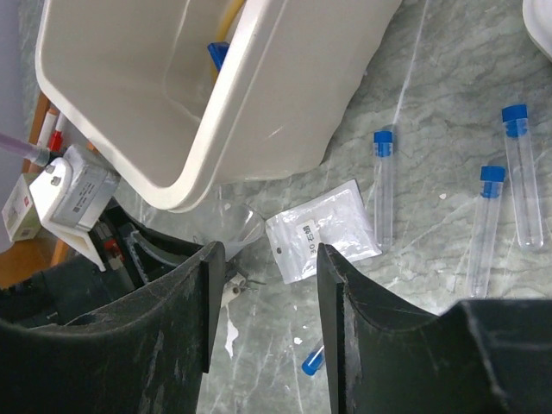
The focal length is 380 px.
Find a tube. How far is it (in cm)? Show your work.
Pixel: (518, 142)
Opposite edges: (513, 105), (532, 249)
Span in pixels = √((532 - 513)² + (249 - 105)²) = 145 px
Real span ≈ 8.5 cm
Distance from the camera = focal length · real span / span in pixels = 380 · 8.5 / 145 = 22.3 cm
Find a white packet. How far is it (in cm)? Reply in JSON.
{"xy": [328, 220], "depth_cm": 29.9}
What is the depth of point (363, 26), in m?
0.23
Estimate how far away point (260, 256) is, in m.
0.35
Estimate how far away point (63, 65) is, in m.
0.29
